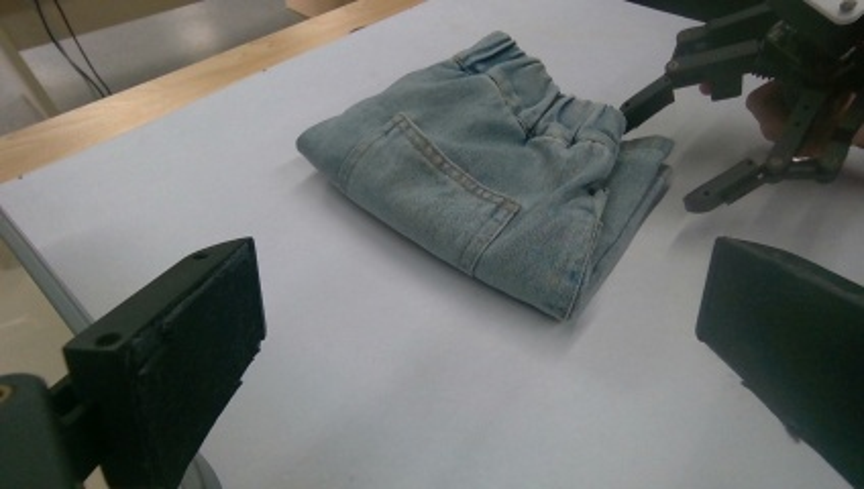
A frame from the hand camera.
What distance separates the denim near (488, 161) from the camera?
~25.6 centimeters

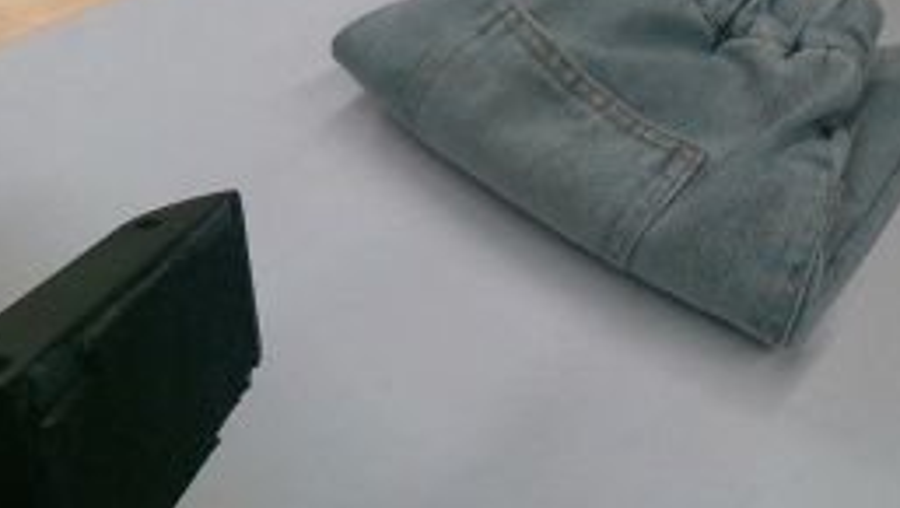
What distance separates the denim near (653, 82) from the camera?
~26.4 centimeters

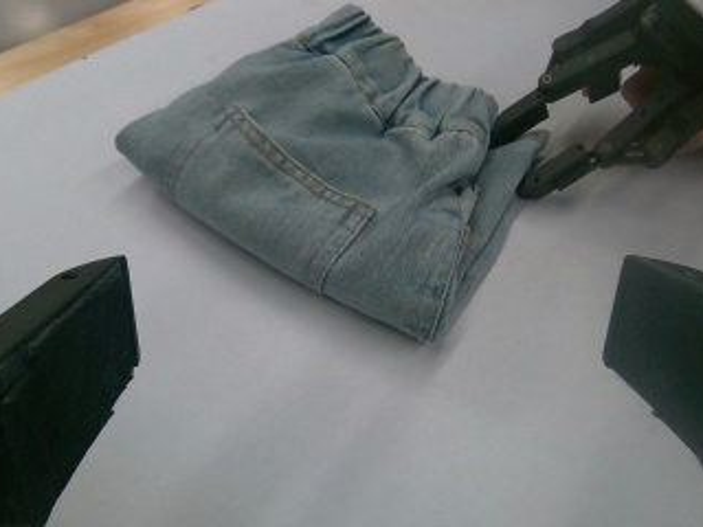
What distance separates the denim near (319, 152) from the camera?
~23.4 centimeters

